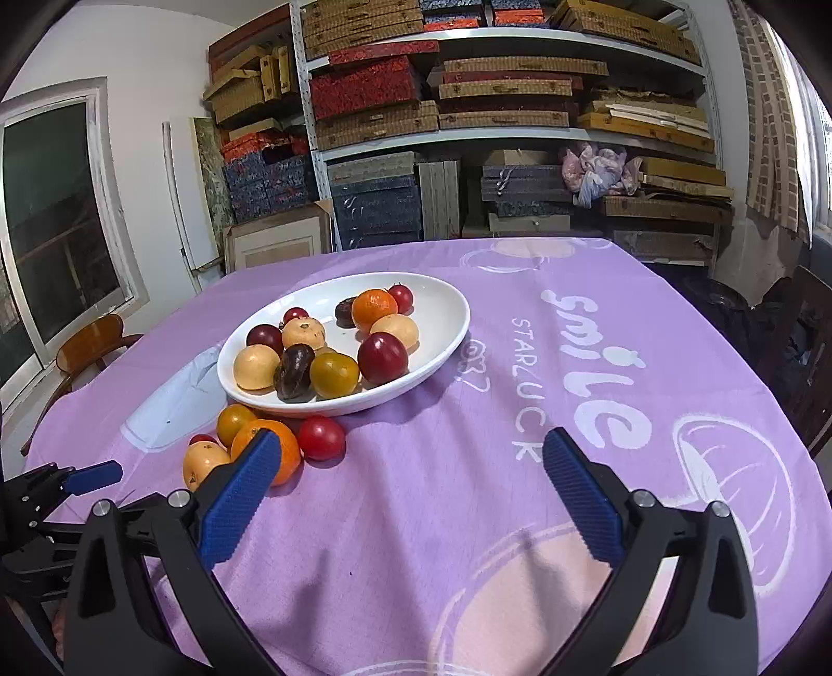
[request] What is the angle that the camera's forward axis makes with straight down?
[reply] 59 degrees.
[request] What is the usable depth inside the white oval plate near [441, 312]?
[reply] 0.032 m.
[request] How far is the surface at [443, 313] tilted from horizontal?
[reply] 35 degrees.
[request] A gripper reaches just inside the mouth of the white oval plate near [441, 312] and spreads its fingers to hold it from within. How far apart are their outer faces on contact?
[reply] 0.250 m.
